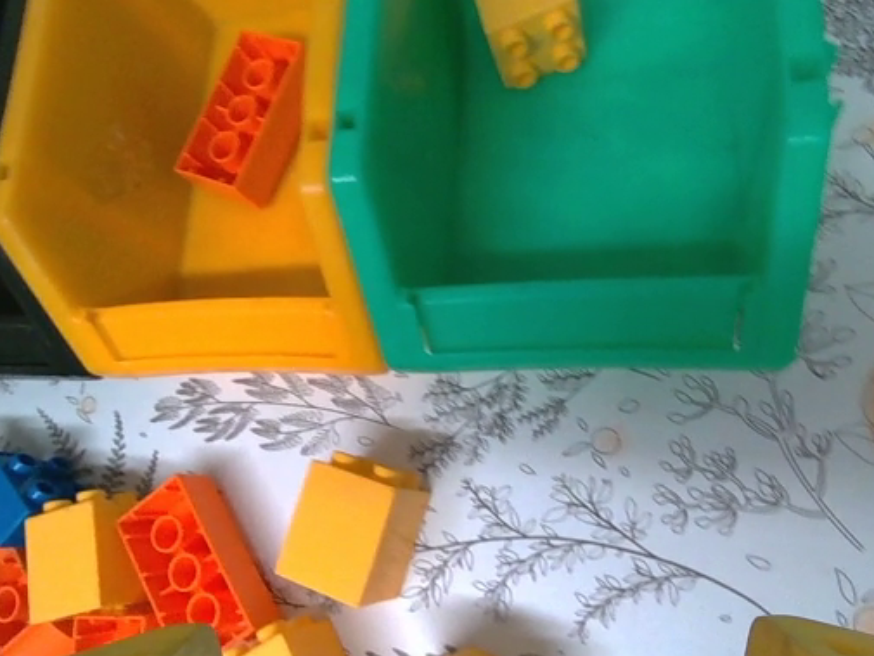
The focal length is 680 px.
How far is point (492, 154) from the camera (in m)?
0.250
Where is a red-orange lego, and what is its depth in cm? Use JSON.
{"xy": [239, 115], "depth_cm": 26.8}
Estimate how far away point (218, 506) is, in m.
0.251
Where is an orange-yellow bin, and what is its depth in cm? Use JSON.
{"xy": [177, 334], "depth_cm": 23.2}
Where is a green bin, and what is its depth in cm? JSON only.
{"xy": [582, 319], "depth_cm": 19.1}
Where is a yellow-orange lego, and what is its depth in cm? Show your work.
Location: (533, 23)
Opposite edges: (486, 37), (578, 12)
Span in pixels = sqrt((578 - 486)**2 + (37 - 12)**2) = 95 px
True span ~ 3.2 cm
Distance = focal length * true span / span in pixels = 680 * 3.2 / 95 = 22.9 cm
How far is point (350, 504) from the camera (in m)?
0.211
